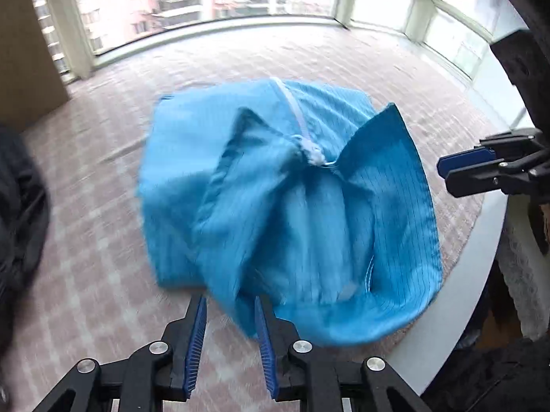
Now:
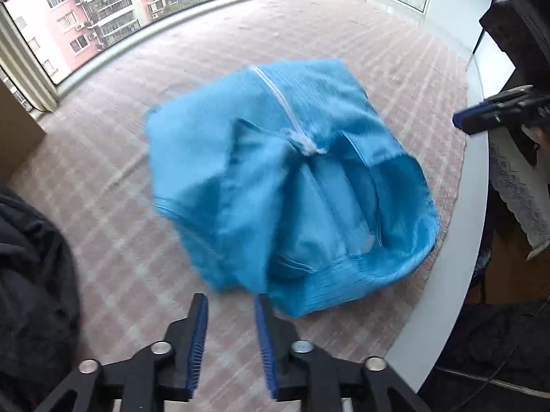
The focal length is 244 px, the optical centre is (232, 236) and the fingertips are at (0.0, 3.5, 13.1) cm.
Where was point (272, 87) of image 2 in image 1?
[289, 98]
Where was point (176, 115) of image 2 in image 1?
[185, 105]
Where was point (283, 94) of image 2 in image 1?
[299, 106]
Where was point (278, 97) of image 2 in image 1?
[293, 107]
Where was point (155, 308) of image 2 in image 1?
[101, 284]
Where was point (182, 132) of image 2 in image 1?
[187, 124]
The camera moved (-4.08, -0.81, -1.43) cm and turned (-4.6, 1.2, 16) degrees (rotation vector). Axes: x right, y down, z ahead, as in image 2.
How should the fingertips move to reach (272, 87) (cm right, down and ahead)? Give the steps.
In image 1: (289, 98)
Lens distortion: too large to triangulate
Estimated depth ≈ 21.0 cm
Right of the camera ≈ 4.1 cm
Down from the camera ≈ -14.9 cm
From the fingertips = (right, down, depth) − fingertips = (4.1, -14.9, 21.0) − (0.0, 3.5, 13.1) = (4.1, -18.4, 7.9) cm
Between the fingers? no
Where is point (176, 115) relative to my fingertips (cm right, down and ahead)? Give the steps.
In image 1: (185, 105)
Lens distortion: too large to triangulate
Estimated depth ≈ 23.2 cm
Right of the camera ≈ -6.0 cm
Down from the camera ≈ -12.9 cm
From the fingertips = (right, down, depth) − fingertips = (-6.0, -12.9, 23.2) − (0.0, 3.5, 13.1) = (-6.0, -16.4, 10.1) cm
Between the fingers? no
